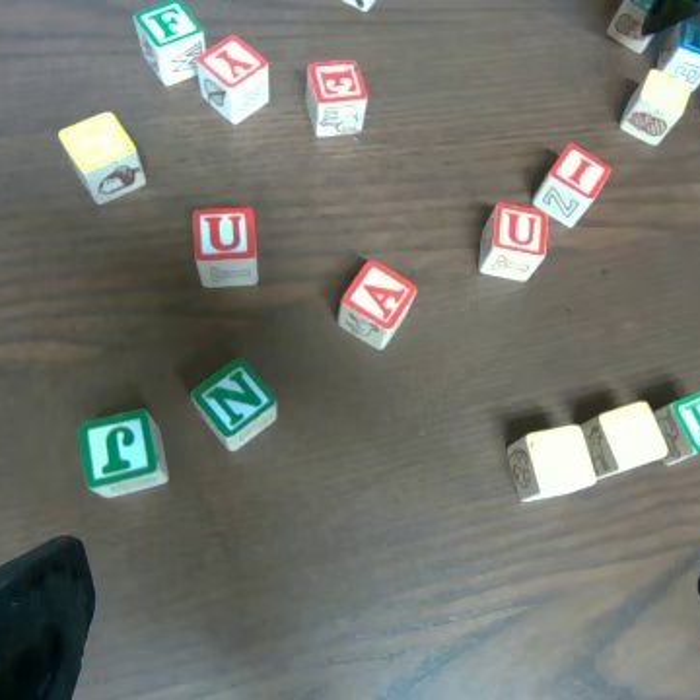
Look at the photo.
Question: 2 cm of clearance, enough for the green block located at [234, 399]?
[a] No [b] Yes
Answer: a

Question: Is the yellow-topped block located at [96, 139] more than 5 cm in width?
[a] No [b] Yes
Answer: a

